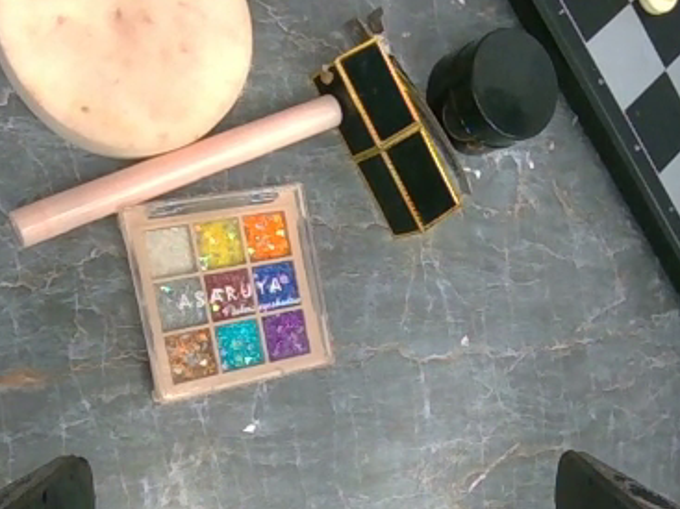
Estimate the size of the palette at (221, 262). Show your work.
Actual size ≈ 7.1 cm
Endpoints: (209, 196), (244, 383)
Size in pixels = √((244 - 209)² + (383 - 196)²) = 190 px
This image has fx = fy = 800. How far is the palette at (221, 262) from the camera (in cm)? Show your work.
Depth = focal length × actual size / size in pixels = 800 × 7.1 / 190 = 29.9 cm
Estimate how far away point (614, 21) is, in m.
0.360
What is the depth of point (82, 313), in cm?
28.1
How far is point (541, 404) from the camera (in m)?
0.375
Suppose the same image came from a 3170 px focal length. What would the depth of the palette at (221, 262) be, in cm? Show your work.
Depth = focal length × actual size / size in pixels = 3170 × 7.1 / 190 = 118.5 cm
